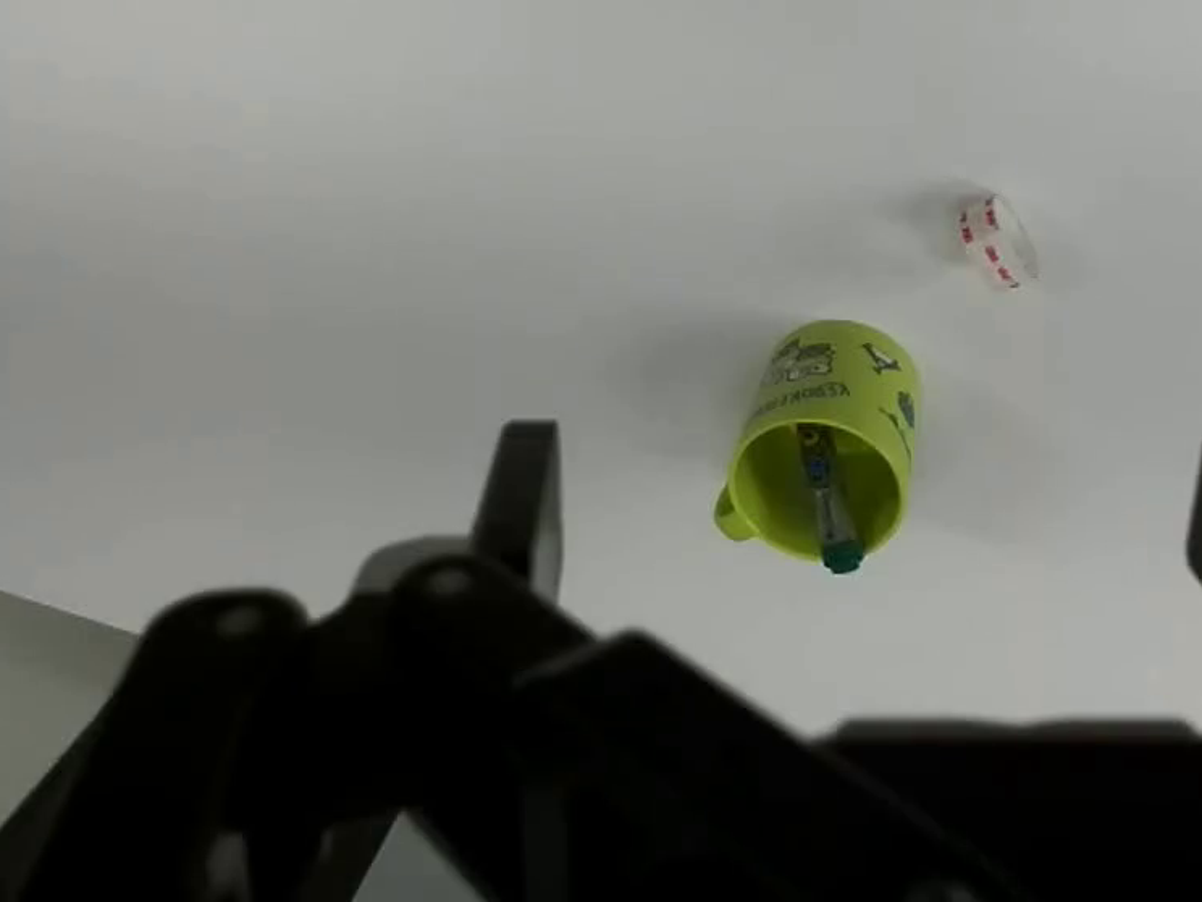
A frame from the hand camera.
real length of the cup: 12.4 cm
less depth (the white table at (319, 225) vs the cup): The cup
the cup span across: 7.9 cm
